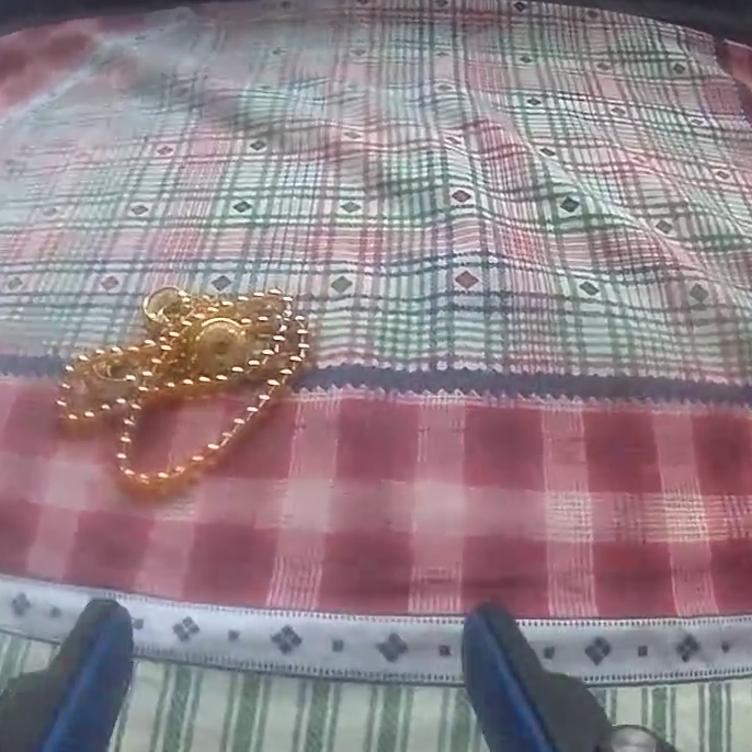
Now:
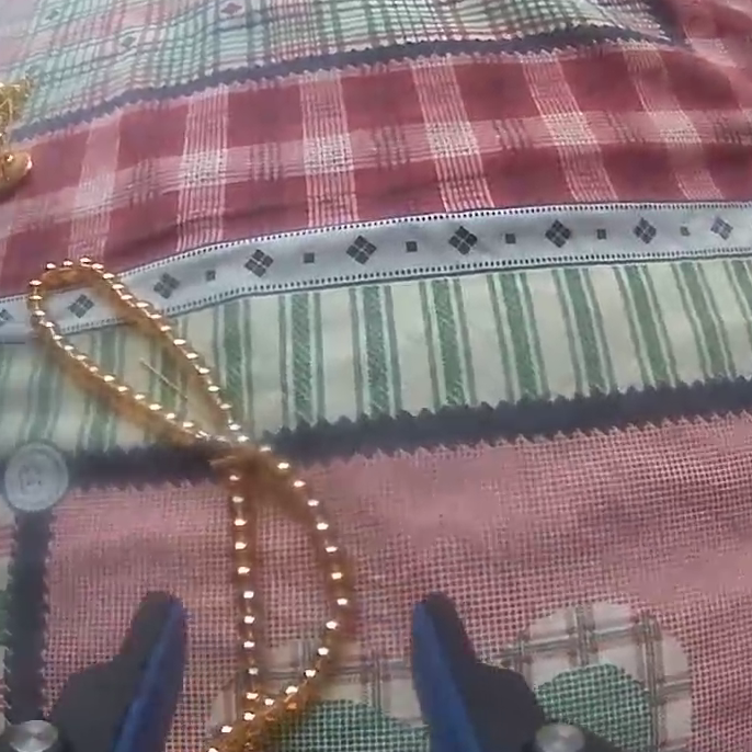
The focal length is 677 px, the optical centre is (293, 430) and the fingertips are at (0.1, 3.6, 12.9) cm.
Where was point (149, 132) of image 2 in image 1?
[375, 435]
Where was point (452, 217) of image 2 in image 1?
[682, 623]
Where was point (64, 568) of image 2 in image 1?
out of view
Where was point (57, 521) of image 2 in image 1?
out of view
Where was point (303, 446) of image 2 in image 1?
out of view
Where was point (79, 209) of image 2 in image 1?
[288, 517]
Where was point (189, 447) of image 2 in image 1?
out of view
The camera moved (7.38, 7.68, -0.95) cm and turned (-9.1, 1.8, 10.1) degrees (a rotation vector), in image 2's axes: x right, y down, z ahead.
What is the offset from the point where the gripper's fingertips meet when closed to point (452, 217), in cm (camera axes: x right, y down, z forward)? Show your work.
Same point in image 1: (682, 623)
Lens distortion: too large to triangulate
Depth ≈ 20.1 cm
Right of the camera ≈ 5.0 cm
Down from the camera ≈ -6.7 cm
Offset = (right, down, depth) - fingertips = (5.0, -6.7, 20.1) - (0.1, 3.6, 12.9) = (4.9, -10.3, 7.2) cm
Between the fingers? no
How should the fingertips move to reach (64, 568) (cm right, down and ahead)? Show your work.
Same point in image 1: out of view, so can't triangulate
Depth ≈ 18.6 cm
Right of the camera ≈ -6.7 cm
Down from the camera ≈ 4.0 cm
Offset = (right, down, depth) - fingertips = (-6.7, 4.0, 18.6) - (0.1, 3.6, 12.9) = (-6.8, 0.4, 5.7) cm
Between the fingers? no
